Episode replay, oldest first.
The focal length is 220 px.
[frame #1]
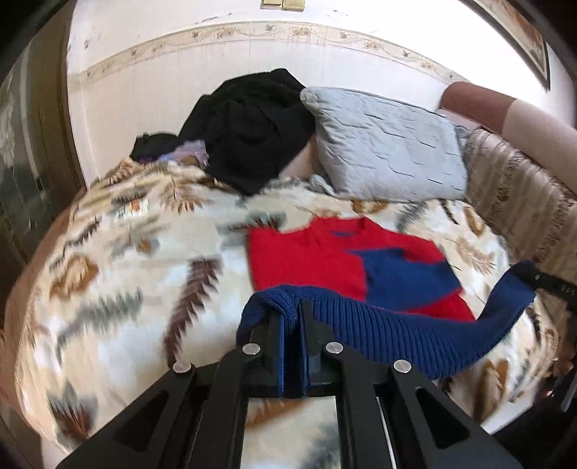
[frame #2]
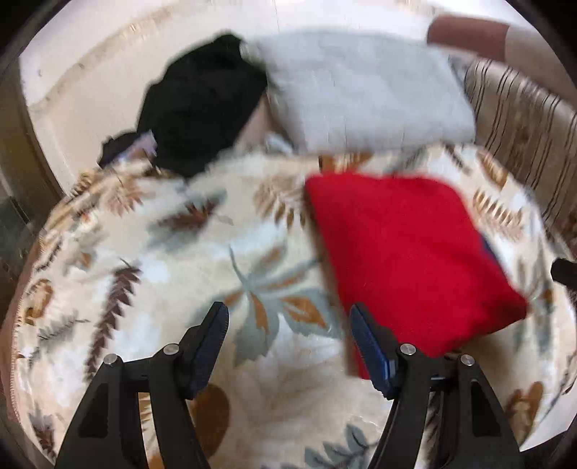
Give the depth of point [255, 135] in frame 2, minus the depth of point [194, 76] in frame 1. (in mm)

-145

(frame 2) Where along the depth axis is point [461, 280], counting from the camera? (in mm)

160

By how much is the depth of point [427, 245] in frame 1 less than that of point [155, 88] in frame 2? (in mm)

83

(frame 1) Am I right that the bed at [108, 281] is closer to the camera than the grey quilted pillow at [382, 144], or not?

yep

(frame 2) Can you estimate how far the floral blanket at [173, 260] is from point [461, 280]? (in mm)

342

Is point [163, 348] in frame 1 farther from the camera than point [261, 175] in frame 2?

nope

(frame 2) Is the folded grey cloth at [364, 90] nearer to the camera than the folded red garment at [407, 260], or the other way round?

folded red garment

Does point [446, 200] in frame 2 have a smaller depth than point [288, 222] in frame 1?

yep

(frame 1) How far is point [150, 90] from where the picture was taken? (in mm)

640

